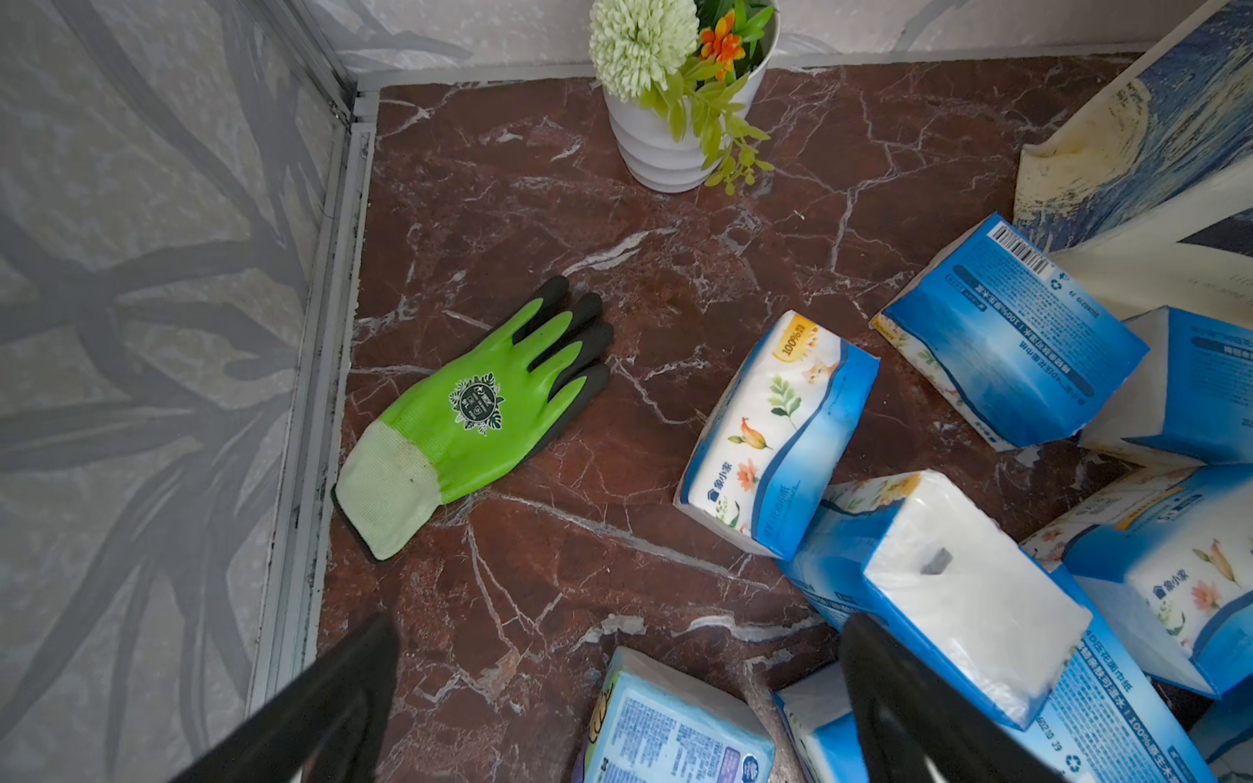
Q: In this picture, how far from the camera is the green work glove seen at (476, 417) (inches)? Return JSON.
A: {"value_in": 13.2}
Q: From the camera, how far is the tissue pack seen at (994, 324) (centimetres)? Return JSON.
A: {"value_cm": 29.4}
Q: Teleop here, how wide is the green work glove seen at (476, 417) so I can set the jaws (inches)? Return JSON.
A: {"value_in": 3.6}
